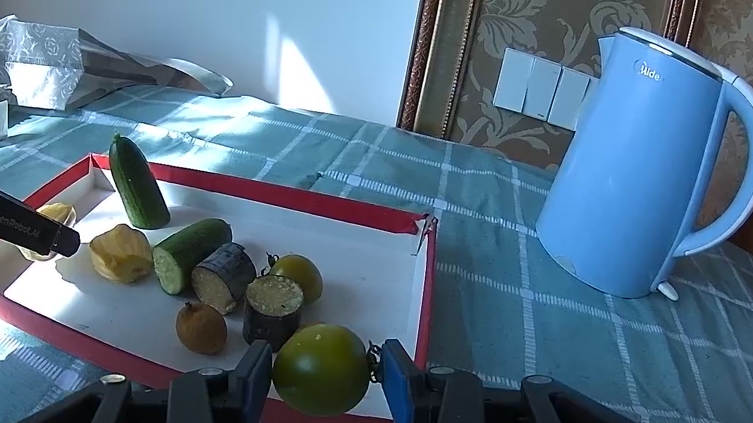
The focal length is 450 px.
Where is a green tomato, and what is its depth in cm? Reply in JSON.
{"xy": [321, 369], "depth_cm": 13.0}
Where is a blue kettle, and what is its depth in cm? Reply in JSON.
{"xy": [646, 169], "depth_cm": 30.4}
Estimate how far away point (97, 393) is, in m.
0.08
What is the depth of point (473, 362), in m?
0.27
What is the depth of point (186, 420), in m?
0.07
